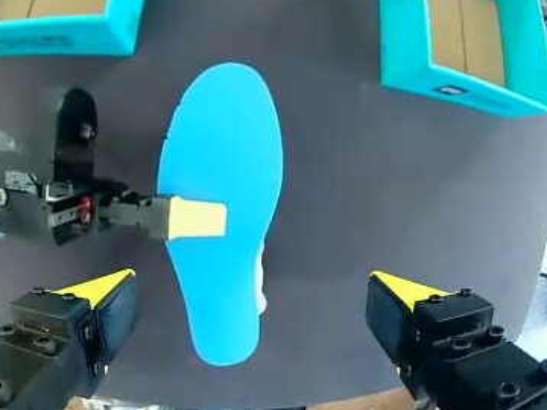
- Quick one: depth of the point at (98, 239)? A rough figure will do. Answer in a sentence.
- The depth is 45 centimeters.
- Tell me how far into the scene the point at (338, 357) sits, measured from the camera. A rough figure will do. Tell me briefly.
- 57 centimeters.
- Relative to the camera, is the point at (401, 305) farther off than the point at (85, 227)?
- no
